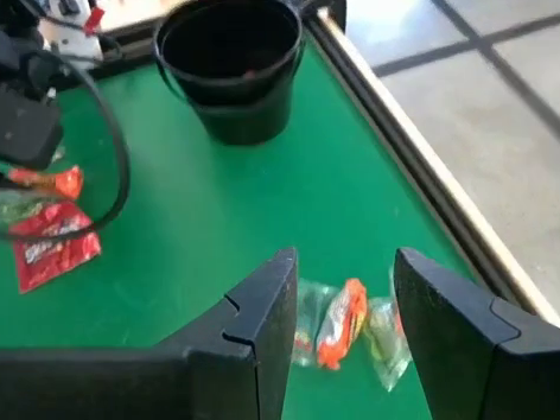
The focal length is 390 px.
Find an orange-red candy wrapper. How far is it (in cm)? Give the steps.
Pixel: (62, 184)
Opposite edges: (18, 183), (82, 183)
Span in the image = 82 - 18 = 64 px
Physical span ≈ 6.5 cm
Depth = focal length · physical span / span in the image = 390 · 6.5 / 64 = 39.6 cm
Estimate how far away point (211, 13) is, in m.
0.431
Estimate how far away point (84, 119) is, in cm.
48.0
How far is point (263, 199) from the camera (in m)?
0.422
